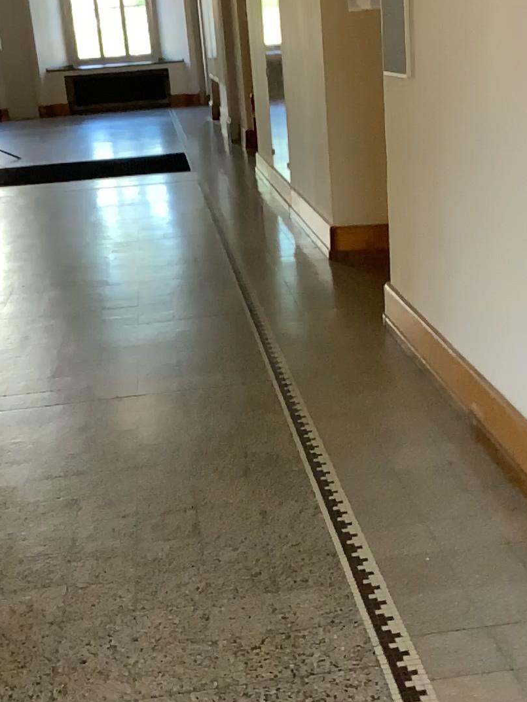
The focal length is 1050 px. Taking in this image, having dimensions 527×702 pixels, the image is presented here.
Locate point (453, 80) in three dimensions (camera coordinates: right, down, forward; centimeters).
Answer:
(70, -100, 386)

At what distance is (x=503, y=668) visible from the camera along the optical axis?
8.15 ft

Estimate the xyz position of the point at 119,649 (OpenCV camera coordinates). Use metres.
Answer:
(-0.37, 0.77, 2.71)

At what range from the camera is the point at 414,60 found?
4.38 meters

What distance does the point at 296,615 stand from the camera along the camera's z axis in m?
2.81

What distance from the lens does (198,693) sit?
2.50 metres

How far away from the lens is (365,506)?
3.39 metres

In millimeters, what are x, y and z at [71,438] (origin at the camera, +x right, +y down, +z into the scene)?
(-764, 347, 4157)

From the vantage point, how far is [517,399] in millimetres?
3504

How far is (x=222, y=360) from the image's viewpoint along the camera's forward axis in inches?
196

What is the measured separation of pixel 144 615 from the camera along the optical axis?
113 inches

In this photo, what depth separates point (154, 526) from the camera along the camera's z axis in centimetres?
338
